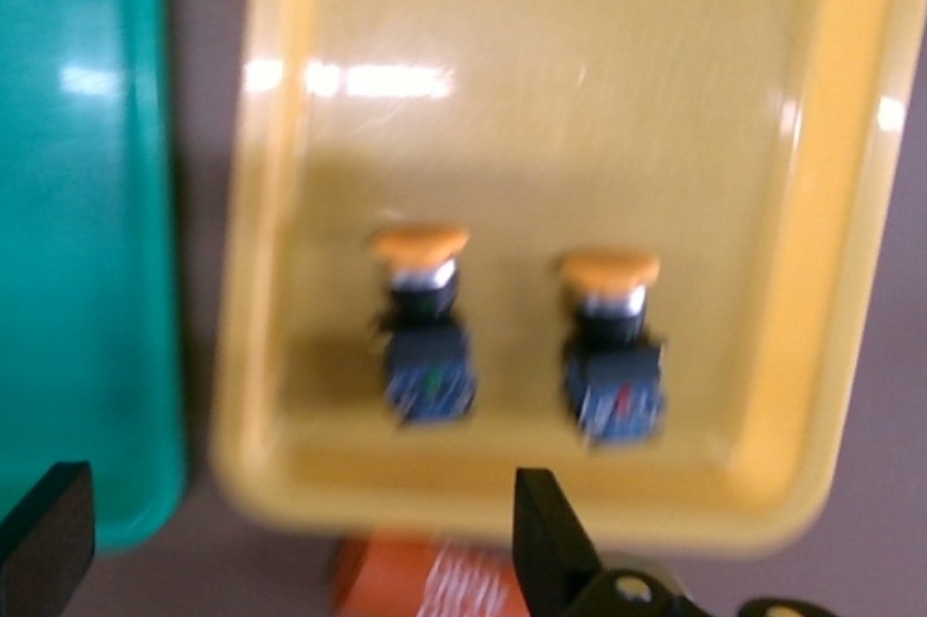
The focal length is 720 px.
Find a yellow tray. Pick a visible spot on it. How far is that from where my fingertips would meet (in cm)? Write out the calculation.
Where the fingertips would meet: pixel (310, 485), depth ~ 16.4 cm
Yellow tray: pixel (855, 145), depth ~ 30.1 cm
Forward = object depth - fingertip depth = 30.1 - 16.4 = 13.7 cm
Right of the fingertips ~ 22.1 cm
Down from the fingertips ~ -9.3 cm
Distance = sqrt(forward**2 + right**2 + down**2) = sqrt(13.7**2 + 22.1**2 + (-9.3)**2) = 27.6 cm
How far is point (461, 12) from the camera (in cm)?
30.0
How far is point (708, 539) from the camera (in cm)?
31.6
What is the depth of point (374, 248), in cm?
30.4
